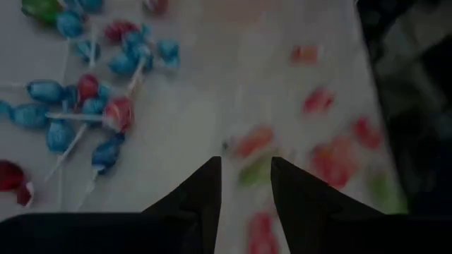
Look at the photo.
1. Lining up with the green candy near (43, 15) — what's the left/right and up/down move for the gripper? Report lengths in centimeters.
The alignment correction needed for the green candy near (43, 15) in the gripper frame is 18.9 cm to the left and 8.4 cm up.
2. How far must you still advance to be level with the green candy near (43, 15)? Report lengths in centimeters.
Along where the gripper points, the separation between its tips and the green candy near (43, 15) is 14.7 cm.
